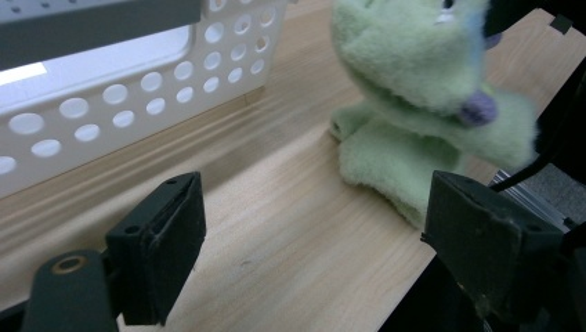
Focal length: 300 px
So how far away from us is the white perforated basket at (x=138, y=104) in this picture? Tell me briefly.
=> 13 cm from the camera.
If I'm looking through this camera, how far away is the toy at (x=415, y=97)? Tell me briefly.
=> About 12 cm from the camera.
How far back from the lens is the spot at pixel (x=470, y=76)? Tell me briefly.
=> Around 12 cm.
Tell me the distance between the toy at (x=415, y=97) and the spot at pixel (x=455, y=49). Tell me briefly.
=> It's about 2 cm.
